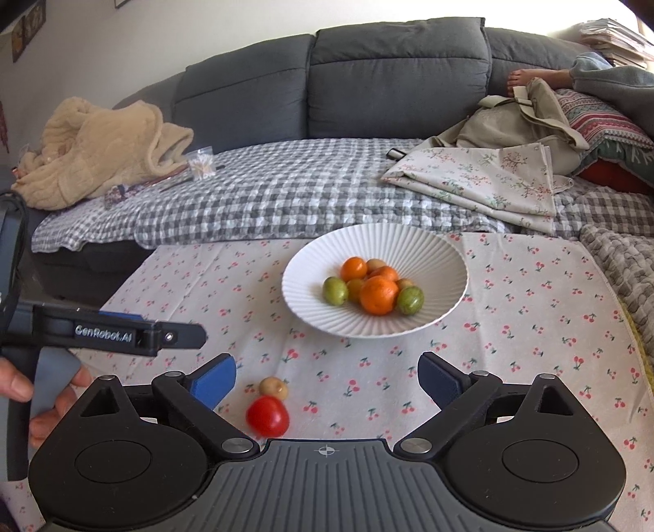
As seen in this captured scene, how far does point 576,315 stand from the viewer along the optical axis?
26.5 cm

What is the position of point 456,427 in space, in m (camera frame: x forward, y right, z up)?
(0.062, 0.030, -0.034)

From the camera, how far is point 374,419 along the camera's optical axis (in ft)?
0.795

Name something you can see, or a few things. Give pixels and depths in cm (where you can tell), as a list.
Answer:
- beige bag (515, 127): 53.6 cm
- folded floral cloth (482, 180): 47.9 cm
- red fruit (268, 416): 23.3 cm
- checked quilt (286, 197): 52.1 cm
- green fruit (335, 291): 33.3 cm
- white ribbed plate (319, 278)

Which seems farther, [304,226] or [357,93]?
[357,93]

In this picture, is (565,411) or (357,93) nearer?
(565,411)

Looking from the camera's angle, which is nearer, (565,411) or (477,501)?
(477,501)

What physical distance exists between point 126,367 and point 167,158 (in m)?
0.902

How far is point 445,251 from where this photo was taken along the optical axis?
1.179ft

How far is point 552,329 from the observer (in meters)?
0.267

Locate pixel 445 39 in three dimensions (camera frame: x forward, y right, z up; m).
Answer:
(0.651, 0.355, 0.734)

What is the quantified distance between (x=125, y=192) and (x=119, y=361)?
2.538ft

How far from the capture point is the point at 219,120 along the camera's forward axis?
3.120 feet

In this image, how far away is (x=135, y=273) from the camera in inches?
20.25

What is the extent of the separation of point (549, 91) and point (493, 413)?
0.775m

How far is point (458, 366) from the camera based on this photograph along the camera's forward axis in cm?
27.0

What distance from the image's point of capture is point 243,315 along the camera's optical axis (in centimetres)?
37.7

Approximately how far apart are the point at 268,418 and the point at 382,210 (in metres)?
0.352
